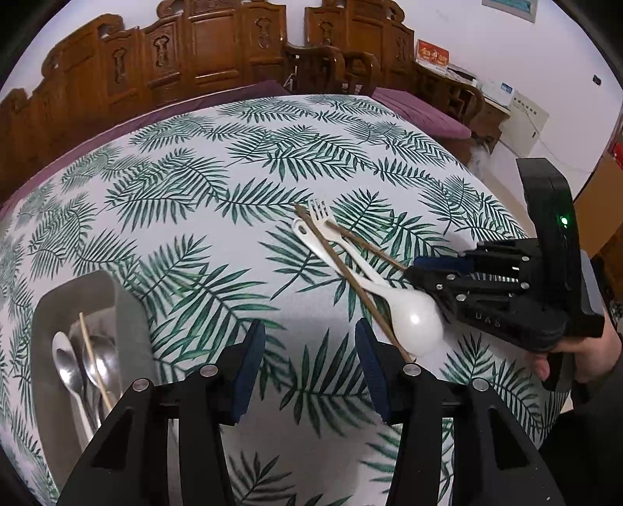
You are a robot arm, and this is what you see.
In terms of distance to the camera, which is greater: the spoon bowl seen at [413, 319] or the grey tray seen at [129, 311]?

I think the spoon bowl.

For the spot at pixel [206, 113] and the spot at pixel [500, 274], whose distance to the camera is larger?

The spot at pixel [206, 113] is deeper.

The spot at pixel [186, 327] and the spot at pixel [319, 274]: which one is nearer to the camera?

Going with the spot at pixel [186, 327].

